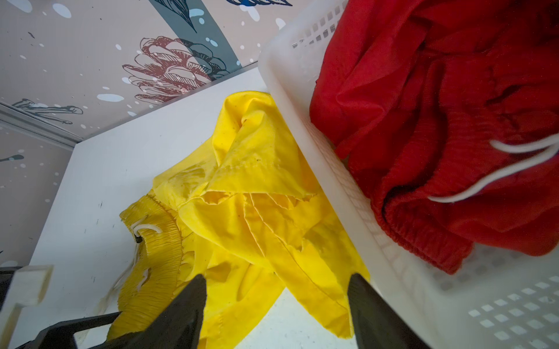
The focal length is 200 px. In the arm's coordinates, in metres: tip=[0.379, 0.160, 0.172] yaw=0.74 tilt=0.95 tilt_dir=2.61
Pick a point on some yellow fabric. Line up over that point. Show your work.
Yellow fabric: pixel (235, 177)
Spot straight below the gripper: (328, 273)
Error right in the picture: about -0.060 m
Error up in the picture: about 0.081 m
Picture right, in the arm's axes = (cos(yaw), sin(yaw)) = (cos(0.74), sin(0.74)) = (0.738, 0.674)
Picture up, in the arm's axes = (-sin(yaw), cos(yaw)) = (-0.674, 0.738)
Move = error right * picture right + error up * picture up = -0.060 * (0.738, 0.674) + 0.081 * (-0.674, 0.738) = (-0.099, 0.019) m
New position = tip + move = (0.379, 0.160) + (-0.099, 0.019) = (0.280, 0.179) m
Distance to move = sqrt((-0.099)^2 + 0.019^2) = 0.101 m
Lined up before moving (within 0.02 m)? 0.101 >= 0.02, so no
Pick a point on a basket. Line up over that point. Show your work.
Basket: pixel (492, 306)
Spot straight below the gripper: (328, 273)
Error right in the picture: about 0.140 m
Error up in the picture: about -0.023 m
Picture right, in the arm's axes = (cos(yaw), sin(yaw)) = (cos(0.74), sin(0.74)) = (0.738, 0.674)
Picture up, in the arm's axes = (-sin(yaw), cos(yaw)) = (-0.674, 0.738)
Move = error right * picture right + error up * picture up = 0.140 * (0.738, 0.674) + (-0.023) * (-0.674, 0.738) = (0.119, 0.077) m
New position = tip + move = (0.379, 0.160) + (0.119, 0.077) = (0.498, 0.237) m
Distance to move = sqrt(0.119^2 + 0.077^2) = 0.142 m
Lined up before moving (within 0.02 m)? 0.142 >= 0.02, so no
